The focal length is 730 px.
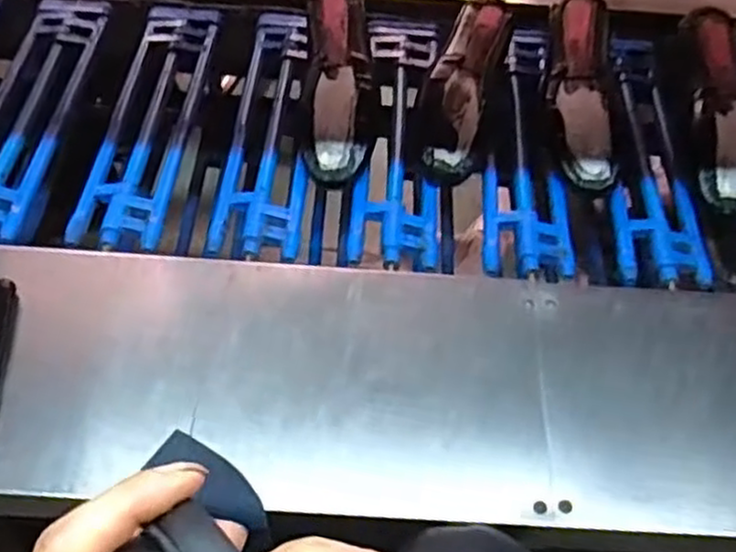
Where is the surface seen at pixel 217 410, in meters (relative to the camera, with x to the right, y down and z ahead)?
(-0.123, 0.111, 0.597)

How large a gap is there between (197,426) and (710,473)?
42.1cm

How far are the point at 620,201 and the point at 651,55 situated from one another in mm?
278

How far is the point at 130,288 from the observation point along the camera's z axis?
668 mm

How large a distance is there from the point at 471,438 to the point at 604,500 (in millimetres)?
114

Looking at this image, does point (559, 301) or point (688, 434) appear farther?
point (559, 301)

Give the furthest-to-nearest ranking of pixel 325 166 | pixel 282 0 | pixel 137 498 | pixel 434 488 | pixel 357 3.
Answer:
pixel 282 0 > pixel 357 3 > pixel 325 166 > pixel 434 488 > pixel 137 498

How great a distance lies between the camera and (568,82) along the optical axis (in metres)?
0.828

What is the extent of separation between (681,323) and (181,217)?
2.233ft

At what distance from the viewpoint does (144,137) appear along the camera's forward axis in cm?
84.9

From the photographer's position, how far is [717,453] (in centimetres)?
60.2

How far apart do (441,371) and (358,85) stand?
35.2cm

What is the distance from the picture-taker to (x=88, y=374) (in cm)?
61.8

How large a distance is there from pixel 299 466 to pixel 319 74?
454 mm

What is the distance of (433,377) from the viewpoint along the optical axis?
62.6 centimetres

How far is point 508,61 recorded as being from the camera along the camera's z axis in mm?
950

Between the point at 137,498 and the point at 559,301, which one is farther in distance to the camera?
the point at 559,301

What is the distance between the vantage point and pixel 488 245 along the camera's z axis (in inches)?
30.13

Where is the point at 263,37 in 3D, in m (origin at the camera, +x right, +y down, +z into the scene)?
(-0.136, -0.313, 0.961)

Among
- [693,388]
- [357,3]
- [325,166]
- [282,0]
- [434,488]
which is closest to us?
[434,488]

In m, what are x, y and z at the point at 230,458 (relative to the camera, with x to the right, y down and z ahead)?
(-0.107, 0.143, 0.571)

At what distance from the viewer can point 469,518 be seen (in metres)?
0.551
